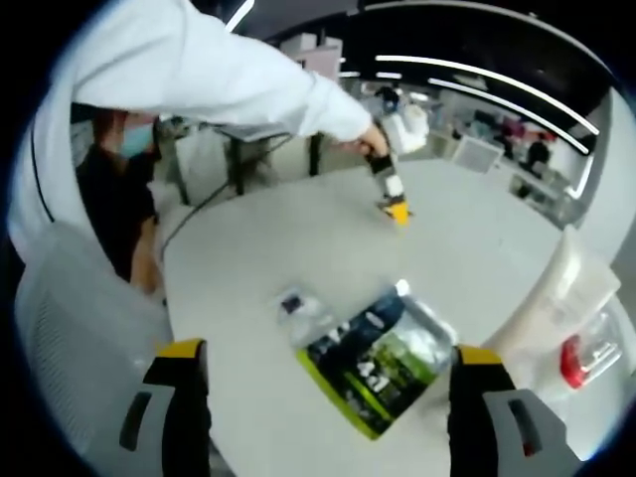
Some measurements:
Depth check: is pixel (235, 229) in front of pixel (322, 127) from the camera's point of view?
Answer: no
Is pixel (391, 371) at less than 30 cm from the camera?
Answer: yes
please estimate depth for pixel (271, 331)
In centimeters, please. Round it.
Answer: Pixel (271, 331) sits 21 cm from the camera.
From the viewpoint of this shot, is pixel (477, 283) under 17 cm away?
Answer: no
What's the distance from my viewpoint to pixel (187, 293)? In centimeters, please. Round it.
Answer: Relative to the camera, pixel (187, 293) sits at a depth of 23 cm.
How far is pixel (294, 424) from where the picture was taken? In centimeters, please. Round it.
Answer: In camera coordinates, pixel (294, 424) has a depth of 13 cm.
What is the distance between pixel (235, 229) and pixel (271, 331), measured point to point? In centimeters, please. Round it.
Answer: Pixel (235, 229) and pixel (271, 331) are 21 cm apart.
